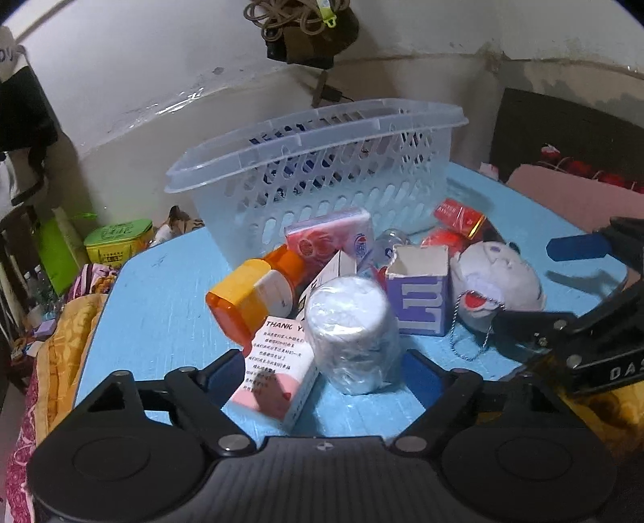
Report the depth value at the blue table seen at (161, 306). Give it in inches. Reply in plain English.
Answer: The range from the camera to the blue table seen at (161, 306) is 11.4 inches.
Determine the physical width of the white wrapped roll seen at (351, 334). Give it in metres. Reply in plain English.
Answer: The estimated width of the white wrapped roll seen at (351, 334) is 0.043 metres.
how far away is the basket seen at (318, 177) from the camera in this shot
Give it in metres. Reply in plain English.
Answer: The basket seen at (318, 177) sits 0.226 metres from the camera.
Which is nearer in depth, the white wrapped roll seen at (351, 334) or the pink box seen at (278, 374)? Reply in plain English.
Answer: Of the pink box seen at (278, 374) and the white wrapped roll seen at (351, 334), the one nearer the lens is the white wrapped roll.
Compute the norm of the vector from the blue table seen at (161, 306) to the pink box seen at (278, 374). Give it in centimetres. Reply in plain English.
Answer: The distance of the blue table seen at (161, 306) from the pink box seen at (278, 374) is about 19.6 centimetres.
